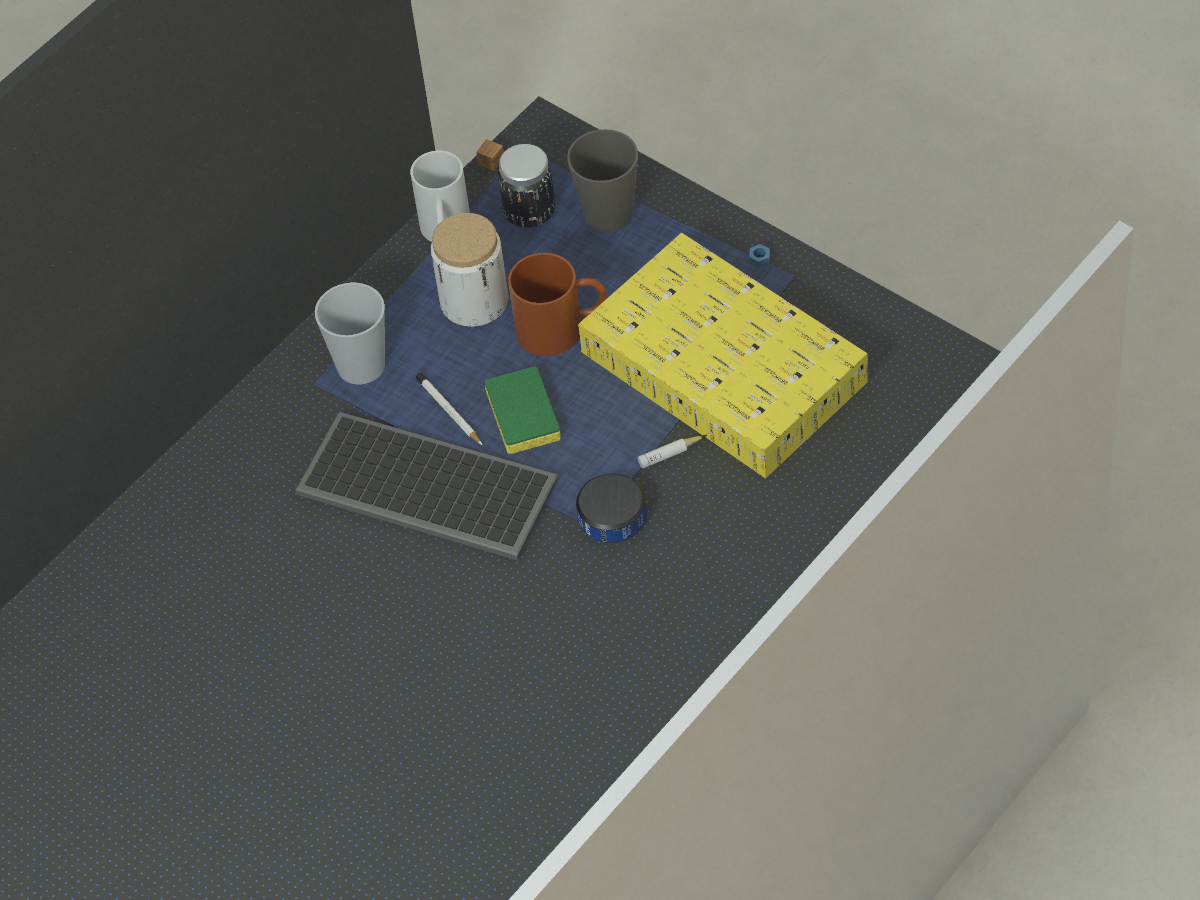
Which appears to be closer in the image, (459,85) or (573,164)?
(573,164)

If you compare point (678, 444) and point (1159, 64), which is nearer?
point (678, 444)

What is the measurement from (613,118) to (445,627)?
1633mm

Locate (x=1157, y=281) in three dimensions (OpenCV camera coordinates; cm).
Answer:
(86.8, -26.2, 508.0)

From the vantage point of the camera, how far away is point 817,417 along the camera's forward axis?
4.049 m

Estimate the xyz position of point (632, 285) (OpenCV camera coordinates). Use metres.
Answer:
(0.041, -0.209, 4.152)

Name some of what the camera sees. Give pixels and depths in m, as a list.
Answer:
- pencil [447, 407]: 4.119 m
- cup [354, 330]: 4.174 m

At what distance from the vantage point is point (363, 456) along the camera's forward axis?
160.36 inches

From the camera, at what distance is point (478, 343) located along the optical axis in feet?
13.747

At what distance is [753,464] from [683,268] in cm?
29.5

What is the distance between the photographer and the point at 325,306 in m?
4.118

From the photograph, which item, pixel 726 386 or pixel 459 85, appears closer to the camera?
pixel 726 386

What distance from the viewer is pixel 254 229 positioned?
4.483 metres

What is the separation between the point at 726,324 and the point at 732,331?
0.54 inches

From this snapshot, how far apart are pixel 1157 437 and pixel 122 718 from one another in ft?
5.794

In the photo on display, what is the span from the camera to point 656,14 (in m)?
5.499

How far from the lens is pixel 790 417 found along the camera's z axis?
400.9 cm

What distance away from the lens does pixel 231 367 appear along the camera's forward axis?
15.116 feet
